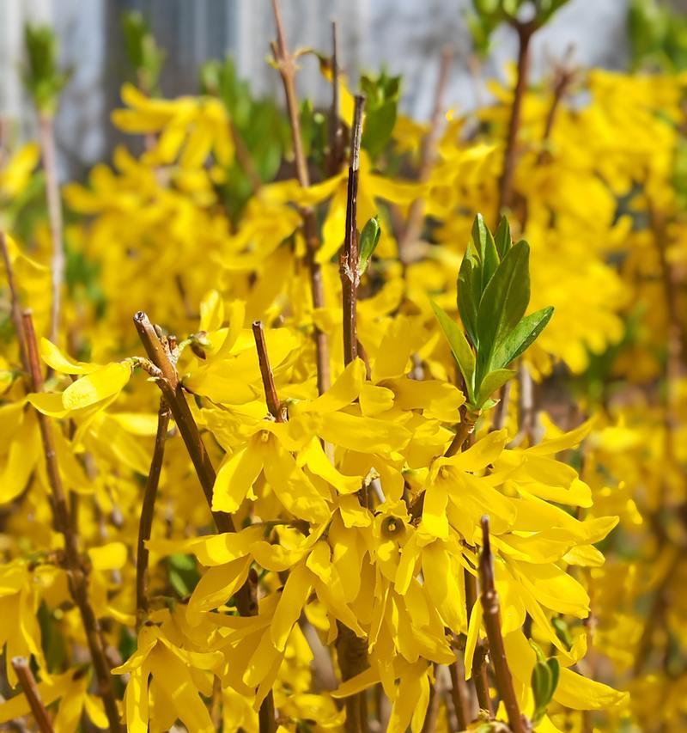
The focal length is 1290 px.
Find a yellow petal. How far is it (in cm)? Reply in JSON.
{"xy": [96, 386], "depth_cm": 27.1}
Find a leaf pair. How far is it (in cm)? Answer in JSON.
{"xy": [492, 310], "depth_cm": 27.1}
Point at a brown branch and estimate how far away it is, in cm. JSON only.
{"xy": [352, 244], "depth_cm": 27.4}
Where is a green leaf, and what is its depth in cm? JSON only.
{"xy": [502, 303], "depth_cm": 27.0}
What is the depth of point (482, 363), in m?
0.272
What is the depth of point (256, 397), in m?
0.277
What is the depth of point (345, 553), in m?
0.269
